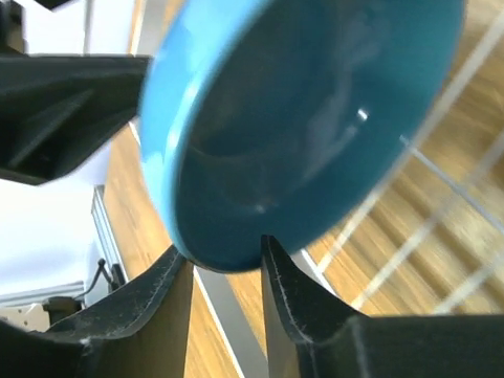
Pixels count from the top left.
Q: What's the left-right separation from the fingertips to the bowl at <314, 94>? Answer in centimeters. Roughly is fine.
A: right by 4
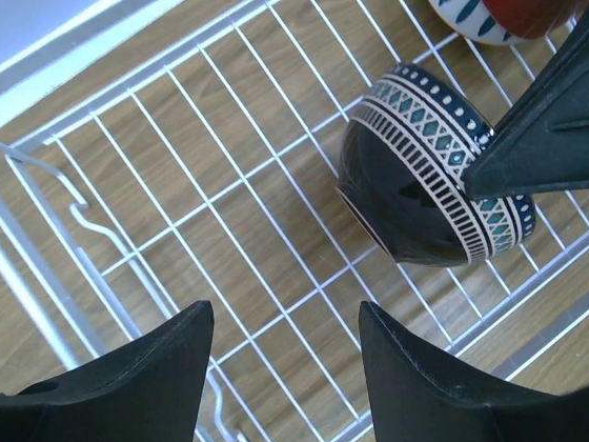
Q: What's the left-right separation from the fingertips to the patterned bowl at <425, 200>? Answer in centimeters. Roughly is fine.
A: right by 6
